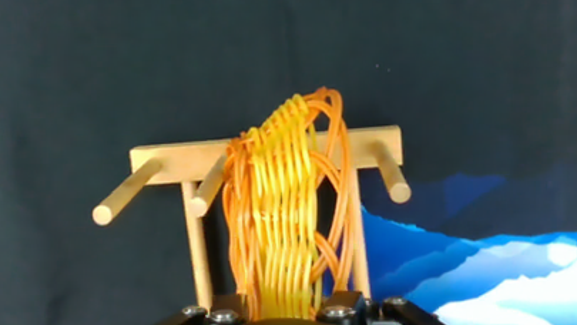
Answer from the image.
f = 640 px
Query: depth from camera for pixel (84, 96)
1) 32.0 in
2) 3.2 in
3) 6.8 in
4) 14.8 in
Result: 4)
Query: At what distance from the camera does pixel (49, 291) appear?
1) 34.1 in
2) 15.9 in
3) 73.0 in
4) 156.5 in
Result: 2)
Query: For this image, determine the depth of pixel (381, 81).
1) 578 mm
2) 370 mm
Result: 2)
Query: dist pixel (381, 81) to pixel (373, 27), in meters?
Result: 0.031 m.
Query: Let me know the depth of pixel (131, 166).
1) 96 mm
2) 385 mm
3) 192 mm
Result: 2)
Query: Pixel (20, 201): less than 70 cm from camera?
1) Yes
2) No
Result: 1)
